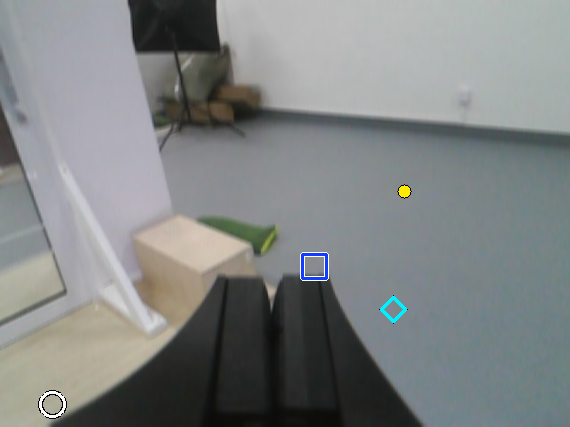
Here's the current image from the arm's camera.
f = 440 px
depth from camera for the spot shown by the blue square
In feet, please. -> 6.1
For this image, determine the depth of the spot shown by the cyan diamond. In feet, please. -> 5.1
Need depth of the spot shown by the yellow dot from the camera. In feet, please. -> 8.1
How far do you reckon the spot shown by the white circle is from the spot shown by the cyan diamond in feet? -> 3.6
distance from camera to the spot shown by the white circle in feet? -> 4.1
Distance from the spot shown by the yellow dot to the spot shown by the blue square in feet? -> 2.9
